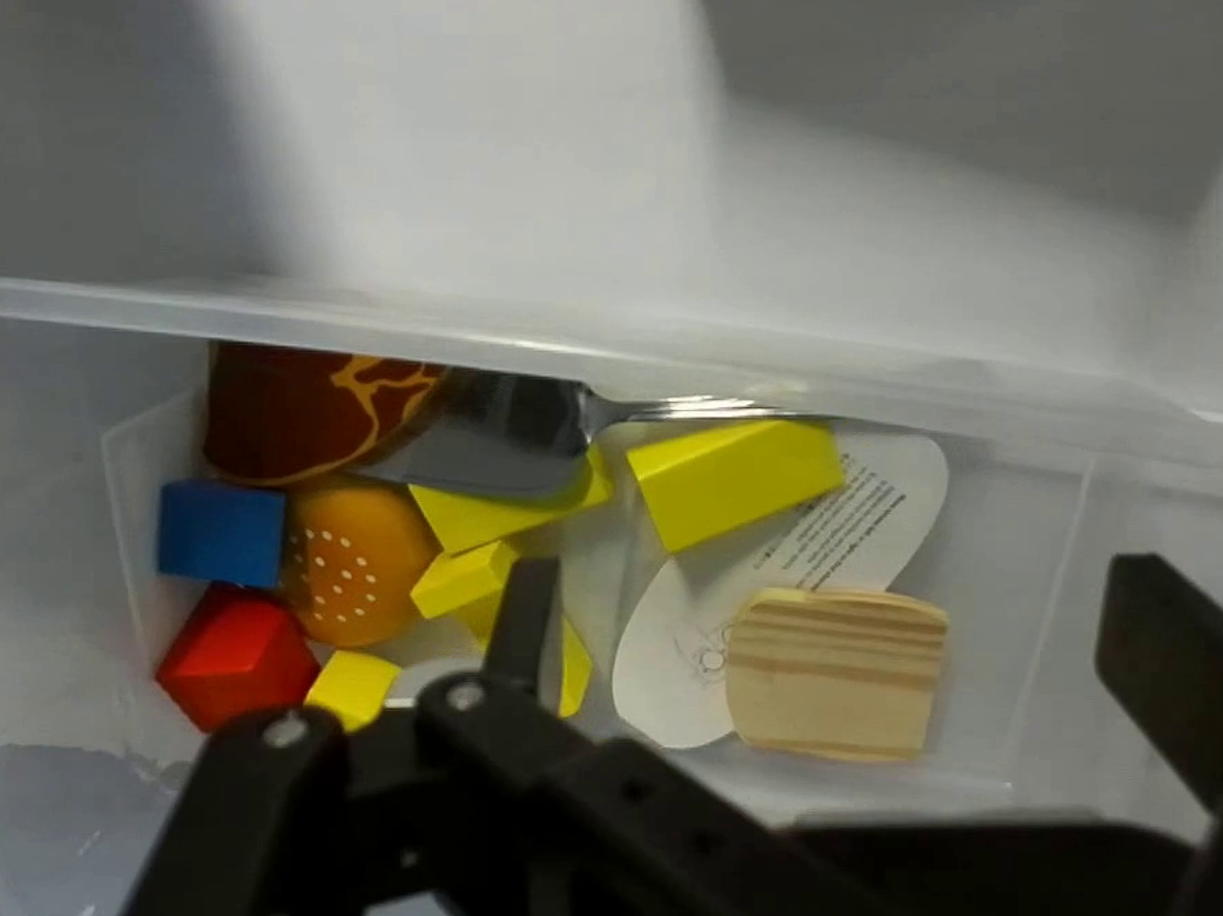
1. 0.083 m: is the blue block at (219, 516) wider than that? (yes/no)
no
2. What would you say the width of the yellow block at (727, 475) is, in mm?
around 30 mm
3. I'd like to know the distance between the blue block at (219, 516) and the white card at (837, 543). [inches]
around 7.4 in
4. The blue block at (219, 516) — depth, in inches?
around 11.9 in
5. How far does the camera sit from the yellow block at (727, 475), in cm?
around 28.9 cm
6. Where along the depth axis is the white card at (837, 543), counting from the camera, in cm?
around 31.6 cm
